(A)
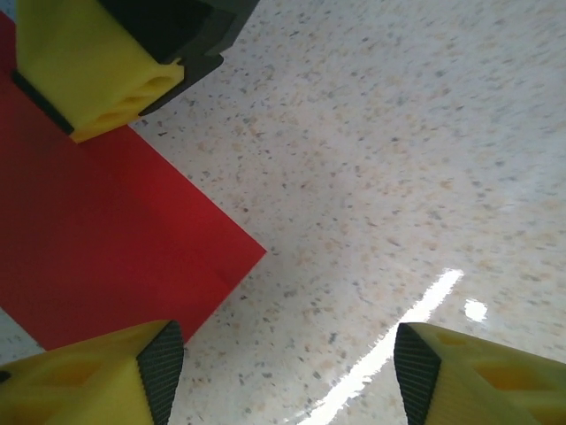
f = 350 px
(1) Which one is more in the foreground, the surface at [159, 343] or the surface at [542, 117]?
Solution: The surface at [159, 343]
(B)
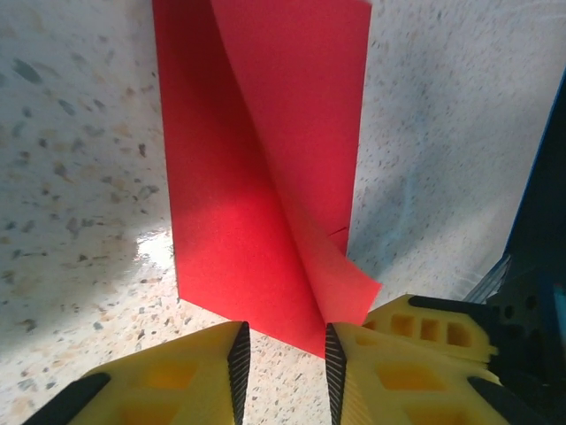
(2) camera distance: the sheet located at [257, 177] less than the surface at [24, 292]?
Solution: No
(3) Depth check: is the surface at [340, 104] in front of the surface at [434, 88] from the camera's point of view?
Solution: Yes
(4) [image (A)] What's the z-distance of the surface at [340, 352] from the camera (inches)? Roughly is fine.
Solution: 6 inches
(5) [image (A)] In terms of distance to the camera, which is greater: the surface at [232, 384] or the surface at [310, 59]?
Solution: The surface at [310, 59]
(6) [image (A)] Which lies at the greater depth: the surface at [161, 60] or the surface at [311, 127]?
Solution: The surface at [311, 127]
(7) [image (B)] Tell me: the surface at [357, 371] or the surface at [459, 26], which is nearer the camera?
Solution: The surface at [357, 371]
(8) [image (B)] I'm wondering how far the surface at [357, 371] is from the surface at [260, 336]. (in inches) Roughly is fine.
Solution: 4 inches
